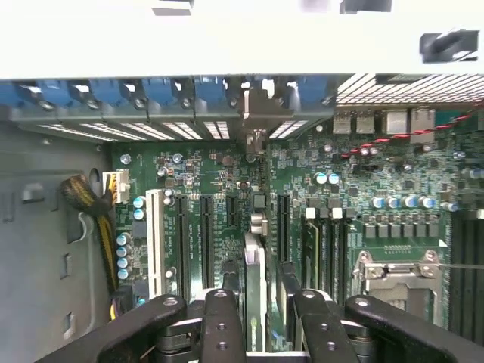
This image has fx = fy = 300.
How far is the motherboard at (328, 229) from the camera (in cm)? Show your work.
Real span ≈ 27.8 cm
Opposite edges: (118, 257), (457, 212)
Span in pixels = √((457 − 118)² + (257 − 212)²) = 342 px
Distance from the camera = focal length × real span ÷ span in pixels = 300 × 27.8 ÷ 342 = 24.4 cm
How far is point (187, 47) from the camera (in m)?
0.087
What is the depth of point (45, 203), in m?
0.165
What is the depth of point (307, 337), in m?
0.079
